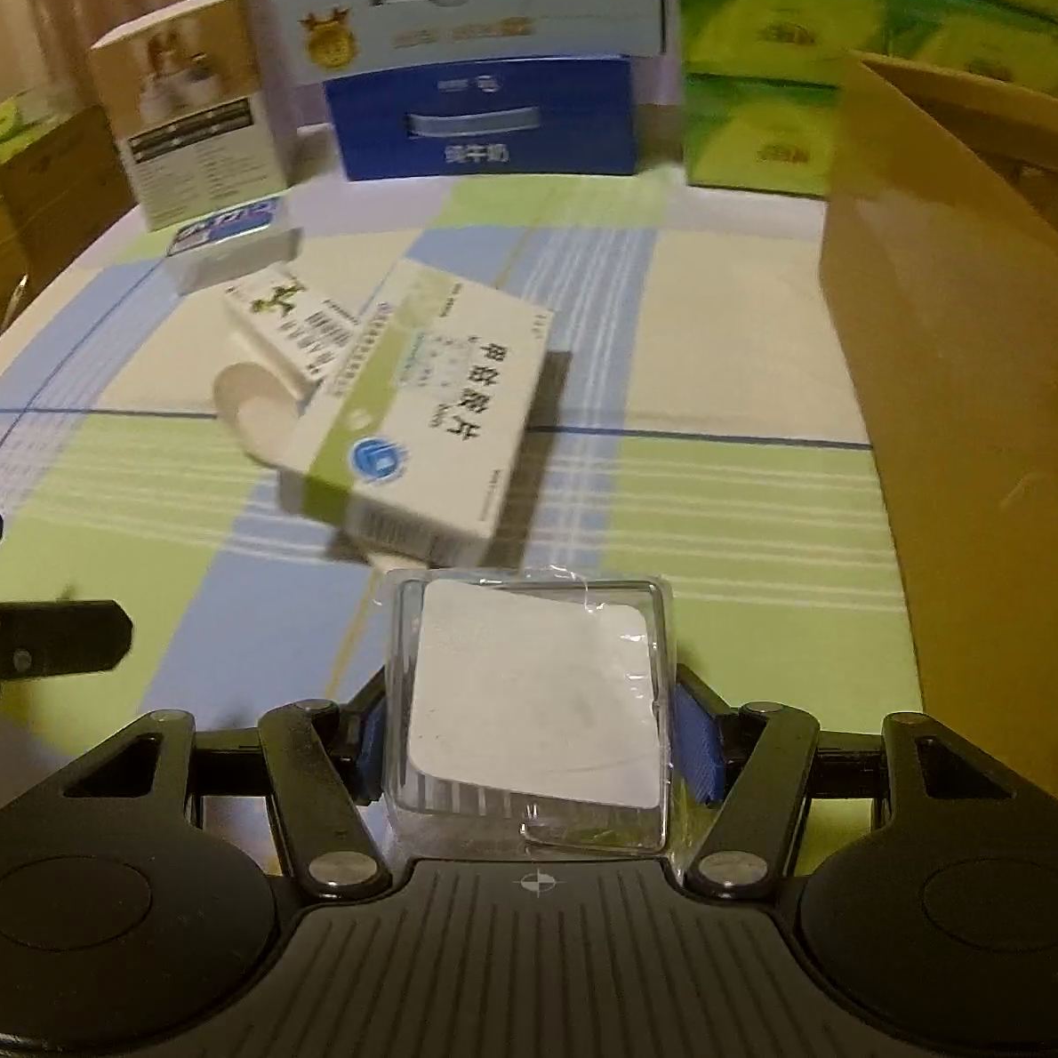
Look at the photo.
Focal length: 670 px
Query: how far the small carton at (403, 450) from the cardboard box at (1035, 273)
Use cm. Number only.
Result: 18.6
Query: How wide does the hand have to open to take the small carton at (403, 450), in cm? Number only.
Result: 7.0
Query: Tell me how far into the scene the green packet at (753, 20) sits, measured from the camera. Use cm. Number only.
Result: 30.6
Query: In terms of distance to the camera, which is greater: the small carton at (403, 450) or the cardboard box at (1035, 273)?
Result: small carton
